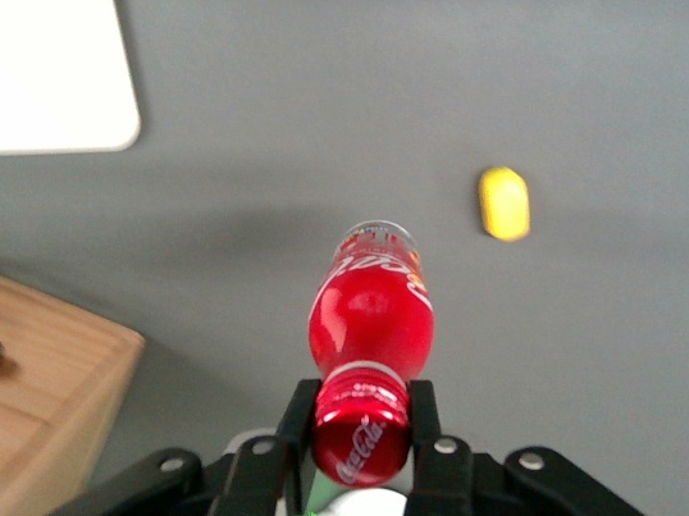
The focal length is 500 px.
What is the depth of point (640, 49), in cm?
51.6
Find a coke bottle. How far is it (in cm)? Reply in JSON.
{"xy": [370, 346], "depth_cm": 16.0}
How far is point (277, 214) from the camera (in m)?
0.567
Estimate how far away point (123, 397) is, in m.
0.653
